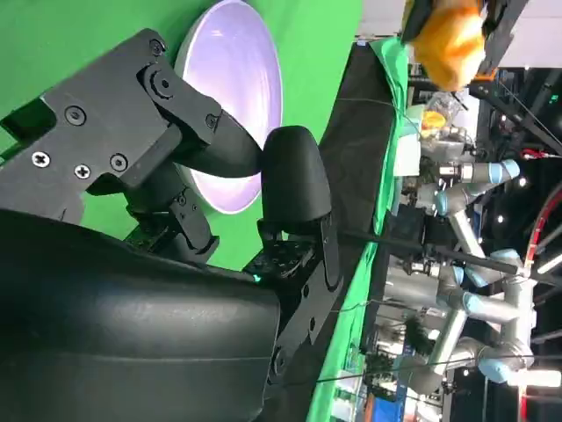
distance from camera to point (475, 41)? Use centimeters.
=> 23.7 cm.
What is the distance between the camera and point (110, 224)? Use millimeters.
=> 236 mm.
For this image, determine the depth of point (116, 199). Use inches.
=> 9.3 in.
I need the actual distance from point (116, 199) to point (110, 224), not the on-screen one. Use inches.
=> 0.7 in.
